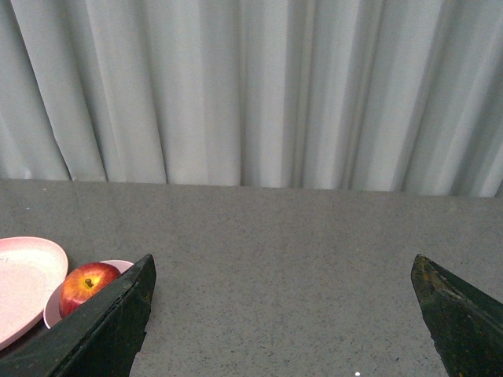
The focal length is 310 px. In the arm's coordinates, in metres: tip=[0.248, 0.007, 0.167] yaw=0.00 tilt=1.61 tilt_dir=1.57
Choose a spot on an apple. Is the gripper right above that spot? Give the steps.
Apple: at (87, 287)
Going straight down, the gripper lands: below the image
Error right in the image ≈ -0.200 m
Error up in the image ≈ 0.188 m
Image right, in the arm's axes = (cos(yaw), sin(yaw)) = (cos(0.00), sin(0.00)) = (1.000, 0.000)
Image up, in the arm's axes = (-sin(yaw), cos(yaw)) = (0.000, 1.000)
Move = error right × image right + error up × image up = -0.200 × (1.000, 0.000) + 0.188 × (0.000, 1.000) = (-0.200, 0.188) m
Goal = tip + move = (0.248, 0.007) + (-0.200, 0.188) = (0.048, 0.195) m
Distance to move = √((-0.200)² + 0.188²) = 0.274 m
Lined up (within 0.02 m)? 0.274 ≥ 0.02, so no
